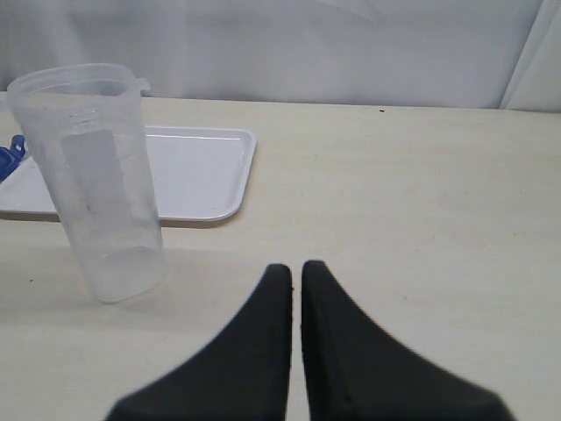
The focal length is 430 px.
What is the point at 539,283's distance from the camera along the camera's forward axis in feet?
1.26

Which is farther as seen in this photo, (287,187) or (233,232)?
(287,187)

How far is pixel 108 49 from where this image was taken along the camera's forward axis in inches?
26.68

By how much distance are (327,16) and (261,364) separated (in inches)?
25.05

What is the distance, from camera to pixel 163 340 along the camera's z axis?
32.4 centimetres

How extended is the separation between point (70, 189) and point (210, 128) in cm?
32.2

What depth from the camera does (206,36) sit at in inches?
25.94

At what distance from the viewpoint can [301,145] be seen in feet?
1.93

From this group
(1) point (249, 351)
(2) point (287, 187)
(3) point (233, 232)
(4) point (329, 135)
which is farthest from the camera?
(4) point (329, 135)

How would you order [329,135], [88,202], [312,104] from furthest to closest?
1. [312,104]
2. [329,135]
3. [88,202]

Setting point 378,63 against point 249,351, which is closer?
point 249,351

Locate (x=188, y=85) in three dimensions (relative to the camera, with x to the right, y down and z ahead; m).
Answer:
(-0.149, -0.176, 0.708)

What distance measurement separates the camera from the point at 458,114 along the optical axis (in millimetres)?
676

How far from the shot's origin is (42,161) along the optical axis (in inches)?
10.84

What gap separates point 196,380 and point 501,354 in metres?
0.33

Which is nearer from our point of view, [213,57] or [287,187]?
[287,187]

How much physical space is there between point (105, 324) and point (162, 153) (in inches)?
10.34

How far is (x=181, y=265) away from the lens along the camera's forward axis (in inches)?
15.33

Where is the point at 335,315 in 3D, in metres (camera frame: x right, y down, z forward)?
(0.011, 0.024, 0.086)

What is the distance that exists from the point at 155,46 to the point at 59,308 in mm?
452

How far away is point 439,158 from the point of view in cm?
56.0

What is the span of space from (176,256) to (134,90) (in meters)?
0.17

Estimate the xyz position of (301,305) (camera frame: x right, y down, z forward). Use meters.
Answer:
(0.006, 0.031, 0.119)
